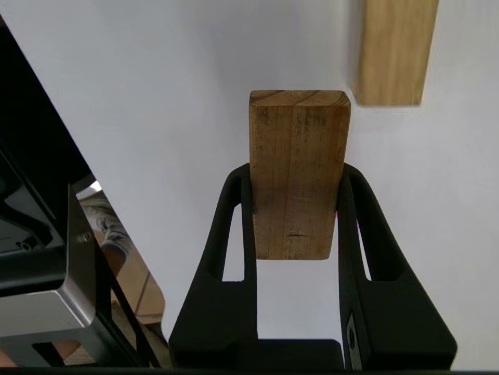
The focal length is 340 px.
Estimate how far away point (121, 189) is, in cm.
26.9
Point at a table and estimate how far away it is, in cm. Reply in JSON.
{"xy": [471, 208], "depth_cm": 25.4}
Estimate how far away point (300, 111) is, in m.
0.106
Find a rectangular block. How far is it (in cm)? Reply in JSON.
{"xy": [294, 177], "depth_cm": 11.9}
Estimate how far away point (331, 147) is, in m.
0.113
